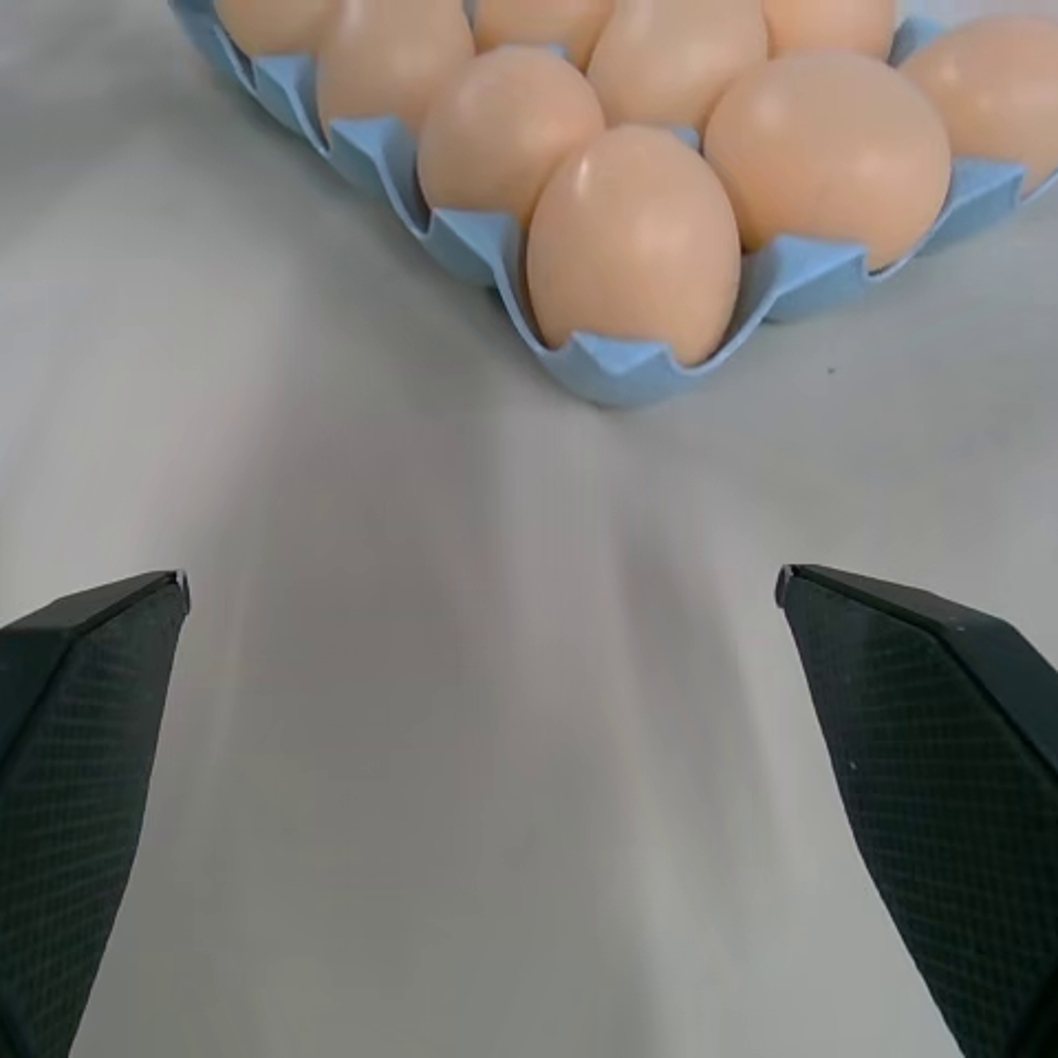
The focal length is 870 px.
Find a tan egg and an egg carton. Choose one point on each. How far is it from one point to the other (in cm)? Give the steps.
Tan egg: at (825, 144), depth ≈ 16.3 cm
Egg carton: at (796, 276), depth ≈ 15.7 cm
Gap in the image plane ≈ 2.8 cm
Depth gap = 16.3 - 15.7 = 0.6 cm
Straight-line distance = sqrt(gap in the image plane^2 + depth gap^2) = sqrt(2.8^2 + 0.6^2) = 2.9 cm
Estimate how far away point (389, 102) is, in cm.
20.0
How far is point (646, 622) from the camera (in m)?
0.151
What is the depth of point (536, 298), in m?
0.166
